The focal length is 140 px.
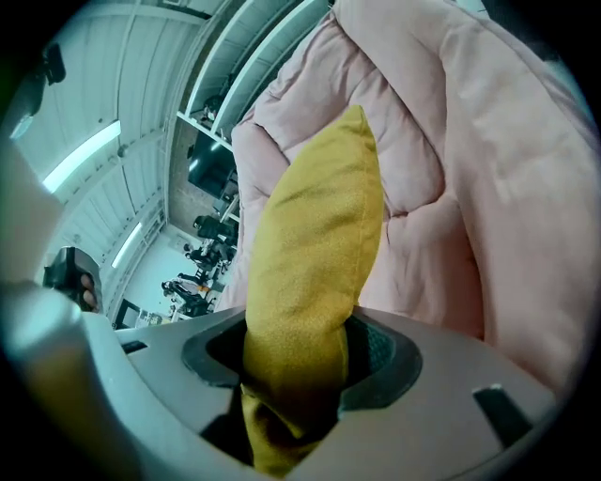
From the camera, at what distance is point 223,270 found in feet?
11.972

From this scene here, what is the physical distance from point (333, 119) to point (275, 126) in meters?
0.170

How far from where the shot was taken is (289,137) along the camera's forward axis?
1.164ft

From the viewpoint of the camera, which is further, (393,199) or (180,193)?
(180,193)

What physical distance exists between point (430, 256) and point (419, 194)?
0.120 meters

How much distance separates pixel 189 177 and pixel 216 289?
233.4 cm

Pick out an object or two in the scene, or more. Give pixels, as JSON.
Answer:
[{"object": "armchair", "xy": [470, 188]}, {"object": "pillow", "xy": [319, 254]}]

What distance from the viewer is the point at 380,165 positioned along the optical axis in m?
0.262

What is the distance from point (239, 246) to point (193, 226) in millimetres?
2451

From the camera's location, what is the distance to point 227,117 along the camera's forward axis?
1284 millimetres

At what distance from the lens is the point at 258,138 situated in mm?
391

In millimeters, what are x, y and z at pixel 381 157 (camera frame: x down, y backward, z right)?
(-169, -252, 171)

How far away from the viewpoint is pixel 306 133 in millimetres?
332

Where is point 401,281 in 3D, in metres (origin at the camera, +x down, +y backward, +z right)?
(0.076, -0.206, 0.172)

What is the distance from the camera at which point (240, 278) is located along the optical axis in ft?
1.013

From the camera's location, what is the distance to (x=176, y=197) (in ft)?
9.960

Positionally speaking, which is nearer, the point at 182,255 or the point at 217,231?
the point at 217,231

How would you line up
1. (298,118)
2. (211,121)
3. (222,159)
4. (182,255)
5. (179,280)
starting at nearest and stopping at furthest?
(298,118) < (211,121) < (222,159) < (179,280) < (182,255)
